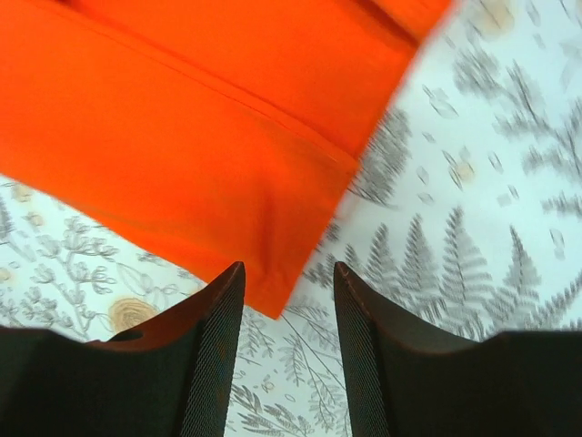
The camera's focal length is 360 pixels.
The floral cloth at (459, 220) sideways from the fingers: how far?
The left/right gap between the gripper fingers and the floral cloth at (459, 220) measures 8.6 centimetres right.
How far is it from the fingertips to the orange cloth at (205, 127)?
Straight-line range from the fingertips to the orange cloth at (205, 127): 8.4 centimetres.
